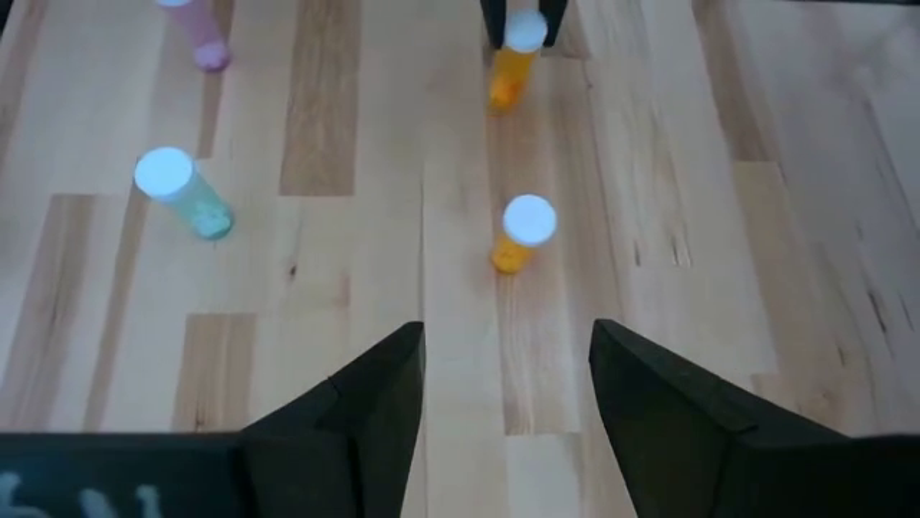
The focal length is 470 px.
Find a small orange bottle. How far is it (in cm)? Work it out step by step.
Pixel: (528, 220)
Endpoints: (503, 218), (535, 247)
Size in pixels = sqrt((535 - 503)^2 + (247 - 218)^2) = 43 px
Physical size ≈ 2.1 cm
Depth = focal length * physical size / size in pixels = 470 * 2.1 / 43 = 23.0 cm
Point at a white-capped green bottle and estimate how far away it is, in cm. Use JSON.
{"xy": [170, 182], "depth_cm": 22.2}
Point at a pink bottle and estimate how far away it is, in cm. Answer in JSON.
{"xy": [196, 28], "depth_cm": 28.1}
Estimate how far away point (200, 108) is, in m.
0.303
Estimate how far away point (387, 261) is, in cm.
28.4
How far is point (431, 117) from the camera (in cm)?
31.9
